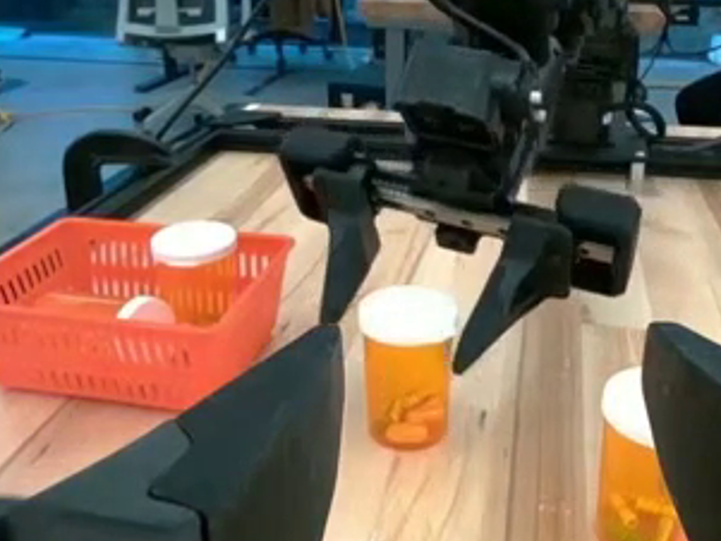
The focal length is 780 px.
pixel (209, 360) range from camera = 0.376 m
farther from camera (pixel (111, 283) vs pixel (247, 415)) = pixel (111, 283)
depth of pixel (578, 202) = 0.350 m
measured depth of pixel (137, 489) = 0.065 m
